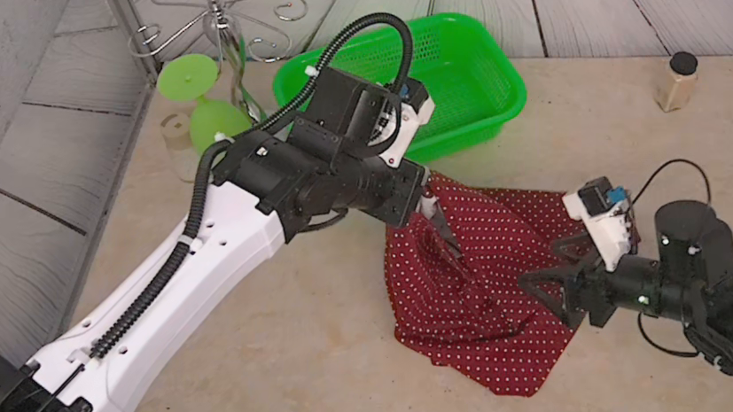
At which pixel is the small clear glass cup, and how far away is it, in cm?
(176, 134), 99.9 cm
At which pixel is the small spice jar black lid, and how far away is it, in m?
(673, 96), 1.124 m
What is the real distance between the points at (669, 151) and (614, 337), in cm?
34.3
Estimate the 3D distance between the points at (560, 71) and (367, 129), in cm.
69.8
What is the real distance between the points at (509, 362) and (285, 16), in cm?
54.5
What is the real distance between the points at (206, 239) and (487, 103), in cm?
73.1
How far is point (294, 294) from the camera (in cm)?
94.9
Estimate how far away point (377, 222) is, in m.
0.681
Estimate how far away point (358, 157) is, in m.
0.641
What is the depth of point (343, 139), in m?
0.577
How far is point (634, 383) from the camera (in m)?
0.864
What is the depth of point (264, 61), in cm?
86.1
